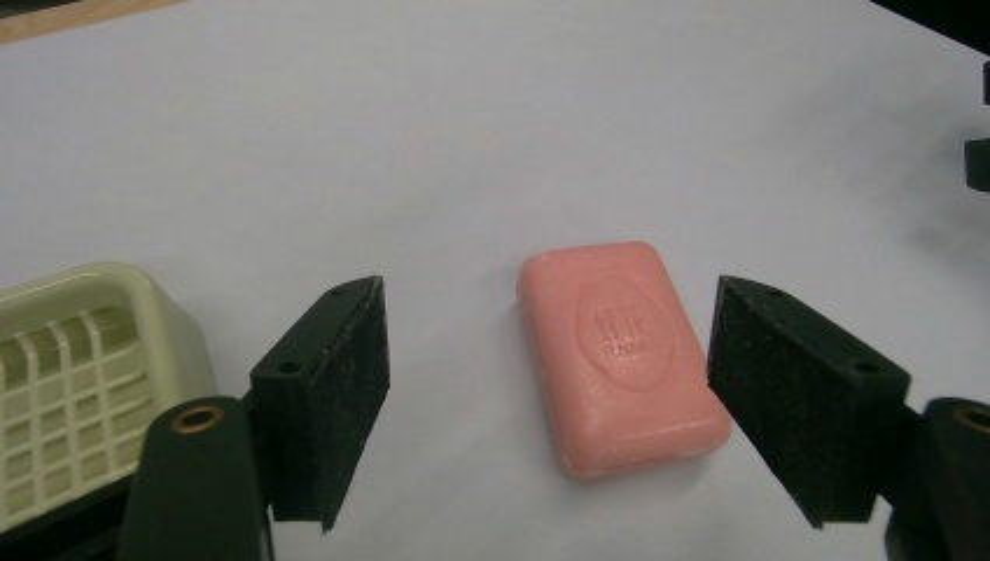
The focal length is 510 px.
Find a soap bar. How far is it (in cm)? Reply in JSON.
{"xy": [638, 412], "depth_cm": 15.0}
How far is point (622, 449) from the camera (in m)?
0.146
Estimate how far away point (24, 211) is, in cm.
21.0
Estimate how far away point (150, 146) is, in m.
0.237
